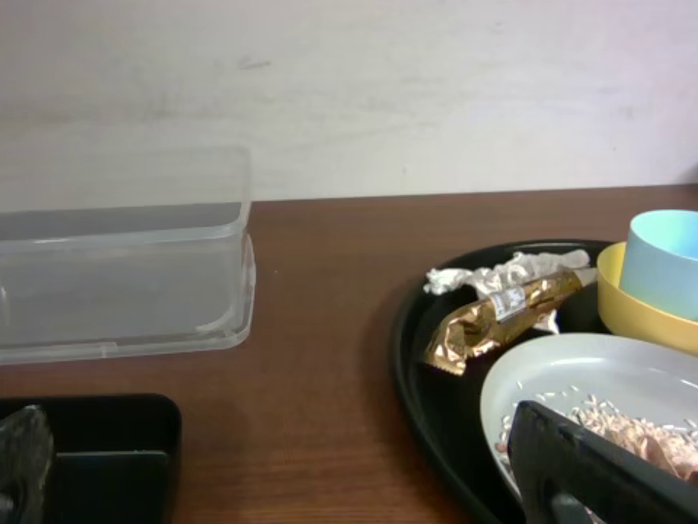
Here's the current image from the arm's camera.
What translation, sideways and vertical only, points the jaws at the black tray seen at 117,431 in centimeters? A rough figure will do.
left 10, down 14

The gripper tips — how far from the plate seen at 663,386 in centimeters? A rough figure will do.
33

Quick sanity check: is the light blue cup closer than 10 centimetres to the end effector tips?
no

Horizontal alignment with the white label seen at 508,300 requires moving which way, left or right?
right

If we only count the gripper's forward direction, how far is the white label seen at 508,300 from the fingertips in centimeters? A rough figure will do.
23

Please report the distance between the lens and the black tray seen at 117,431. In centimeters, please. A rough figure will do.
28

